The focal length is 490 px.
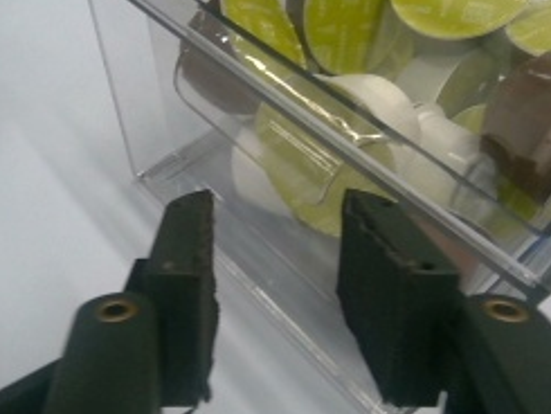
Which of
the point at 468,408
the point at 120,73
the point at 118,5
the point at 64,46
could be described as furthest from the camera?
the point at 64,46

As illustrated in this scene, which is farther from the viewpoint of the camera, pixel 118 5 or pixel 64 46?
pixel 64 46

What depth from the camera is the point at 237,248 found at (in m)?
0.22

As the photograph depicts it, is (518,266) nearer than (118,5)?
Yes

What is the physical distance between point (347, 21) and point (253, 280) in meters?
0.11

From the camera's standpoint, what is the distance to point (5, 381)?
0.575 ft

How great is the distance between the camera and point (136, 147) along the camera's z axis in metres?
0.22

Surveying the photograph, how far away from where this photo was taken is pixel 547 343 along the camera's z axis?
69 millimetres

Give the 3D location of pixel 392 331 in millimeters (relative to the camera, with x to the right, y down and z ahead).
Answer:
(19, 20, 81)

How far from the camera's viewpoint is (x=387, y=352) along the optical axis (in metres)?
0.08

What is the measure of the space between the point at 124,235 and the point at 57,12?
191mm

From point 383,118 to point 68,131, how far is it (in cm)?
17.5

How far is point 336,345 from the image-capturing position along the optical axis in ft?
0.64

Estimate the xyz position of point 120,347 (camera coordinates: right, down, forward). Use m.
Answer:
(-0.021, 0.019, 0.064)

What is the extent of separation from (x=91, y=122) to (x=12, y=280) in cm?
9.7

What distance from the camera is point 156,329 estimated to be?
0.227 ft

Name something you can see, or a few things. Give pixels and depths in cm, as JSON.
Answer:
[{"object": "box", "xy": [120, 57], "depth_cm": 17.3}]

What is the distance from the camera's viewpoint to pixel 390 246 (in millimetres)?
84
